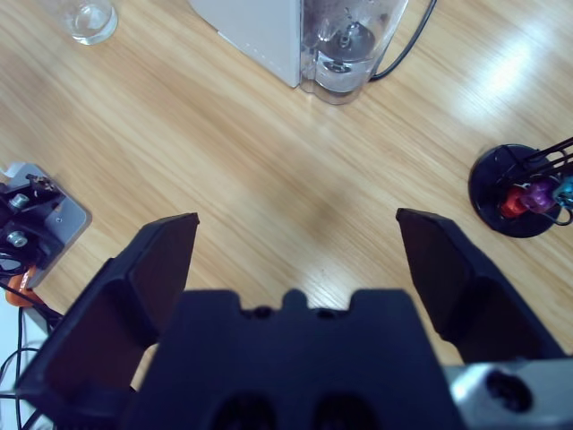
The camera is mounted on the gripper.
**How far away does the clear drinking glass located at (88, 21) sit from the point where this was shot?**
13.2 inches

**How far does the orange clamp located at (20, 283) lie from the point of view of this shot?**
11.1 inches

